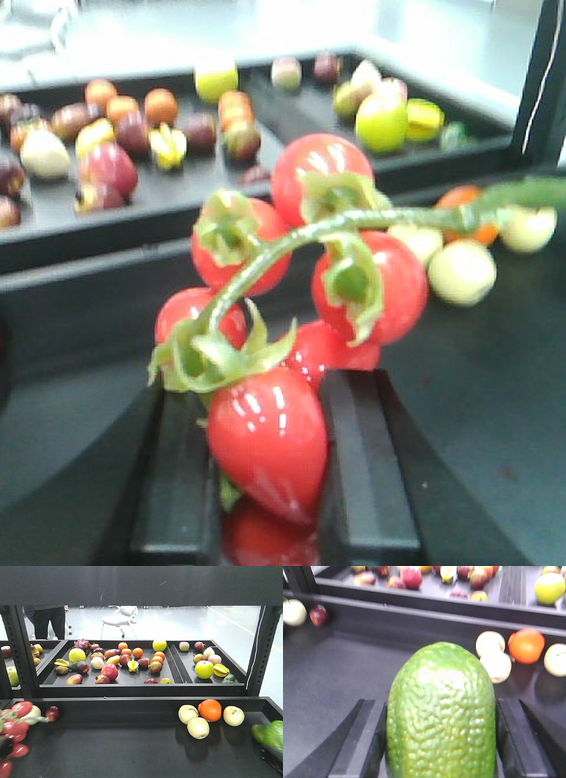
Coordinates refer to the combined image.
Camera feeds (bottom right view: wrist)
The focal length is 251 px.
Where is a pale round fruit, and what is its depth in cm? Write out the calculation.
Pixel: (293, 612)
Edges: (292, 599), (292, 626)
Span in pixels = 626 - 599 = 27 px
Physical span: about 9.3 cm
Distance from the camera = focal length * physical span / span in pixels = 251 * 9.3 / 27 = 86.5 cm
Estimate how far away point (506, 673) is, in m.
0.633
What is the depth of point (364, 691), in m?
0.642
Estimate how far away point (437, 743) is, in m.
0.102
